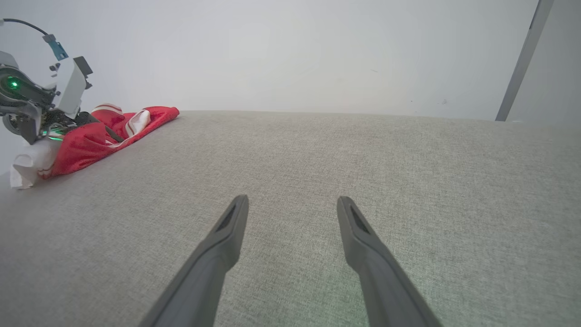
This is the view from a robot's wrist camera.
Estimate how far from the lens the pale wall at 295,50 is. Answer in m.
0.523 m, roughly.

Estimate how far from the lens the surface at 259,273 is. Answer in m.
0.144 m, roughly.

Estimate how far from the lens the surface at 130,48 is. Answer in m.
0.665 m, roughly.

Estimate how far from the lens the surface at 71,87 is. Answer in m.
0.289 m, roughly.

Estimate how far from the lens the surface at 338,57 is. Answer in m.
0.500 m, roughly.

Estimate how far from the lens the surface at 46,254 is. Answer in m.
0.187 m, roughly.

